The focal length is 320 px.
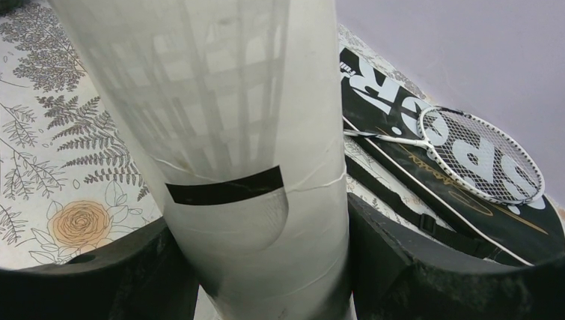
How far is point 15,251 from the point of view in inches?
8.55

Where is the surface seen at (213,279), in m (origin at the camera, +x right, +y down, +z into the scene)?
(-0.020, 0.035, 0.095)

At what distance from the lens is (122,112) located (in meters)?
0.07

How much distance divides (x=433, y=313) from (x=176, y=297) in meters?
0.07

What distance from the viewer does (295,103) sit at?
0.07m

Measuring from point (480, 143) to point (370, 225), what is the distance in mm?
541

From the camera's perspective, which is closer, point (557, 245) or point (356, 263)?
point (356, 263)

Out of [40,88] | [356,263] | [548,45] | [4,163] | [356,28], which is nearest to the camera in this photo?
[356,263]

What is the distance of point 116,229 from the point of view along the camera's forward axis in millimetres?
252

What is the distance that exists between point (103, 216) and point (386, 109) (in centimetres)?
41.2

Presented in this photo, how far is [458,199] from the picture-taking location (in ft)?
1.39

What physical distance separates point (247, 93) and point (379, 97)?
48.9 centimetres

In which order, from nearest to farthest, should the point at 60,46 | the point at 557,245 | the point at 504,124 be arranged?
the point at 60,46 → the point at 557,245 → the point at 504,124

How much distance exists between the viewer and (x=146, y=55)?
5.6 cm

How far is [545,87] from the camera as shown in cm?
52.9

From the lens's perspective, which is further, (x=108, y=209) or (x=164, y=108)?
(x=108, y=209)

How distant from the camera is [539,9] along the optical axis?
492 mm

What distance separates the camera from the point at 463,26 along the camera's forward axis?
0.56 meters

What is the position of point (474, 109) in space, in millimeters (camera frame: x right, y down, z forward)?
(357, -95, 606)

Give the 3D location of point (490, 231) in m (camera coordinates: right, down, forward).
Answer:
(0.262, 0.090, 0.409)

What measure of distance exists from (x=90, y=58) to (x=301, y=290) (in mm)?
80

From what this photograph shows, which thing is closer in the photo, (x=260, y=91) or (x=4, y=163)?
(x=260, y=91)

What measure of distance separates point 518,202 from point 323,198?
519mm
